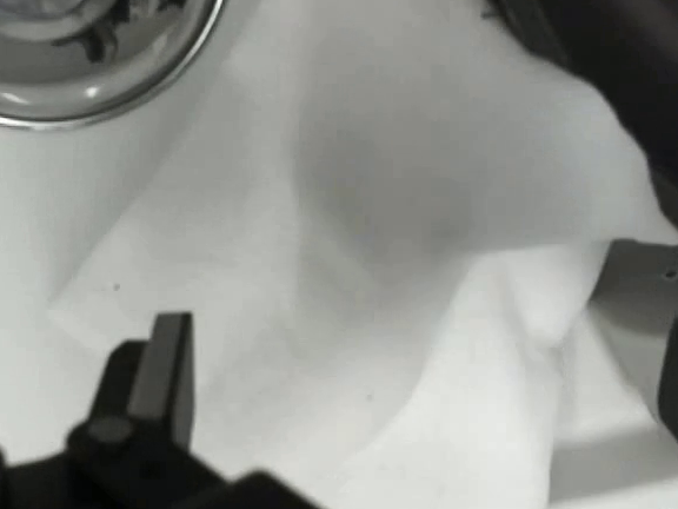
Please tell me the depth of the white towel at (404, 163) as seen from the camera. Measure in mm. 220
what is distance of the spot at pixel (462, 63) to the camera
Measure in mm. 208
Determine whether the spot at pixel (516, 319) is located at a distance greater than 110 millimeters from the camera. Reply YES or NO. YES
